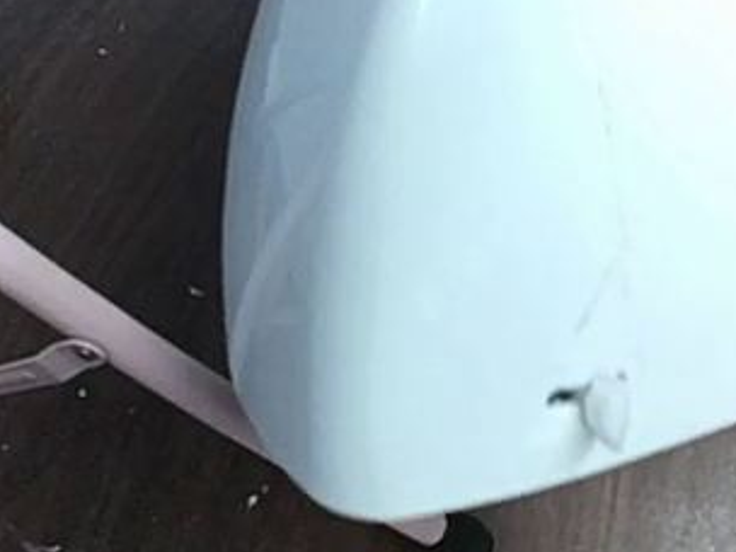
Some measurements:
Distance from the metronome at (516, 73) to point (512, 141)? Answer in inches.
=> Best guess: 0.4 in.
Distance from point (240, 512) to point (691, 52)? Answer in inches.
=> Best guess: 9.4 in.
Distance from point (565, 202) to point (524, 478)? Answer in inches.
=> Best guess: 2.0 in.
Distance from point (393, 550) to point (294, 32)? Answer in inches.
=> Best guess: 8.2 in.
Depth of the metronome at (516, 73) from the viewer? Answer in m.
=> Its depth is about 0.112 m.
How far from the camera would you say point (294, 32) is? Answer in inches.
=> Maybe 5.1 in.
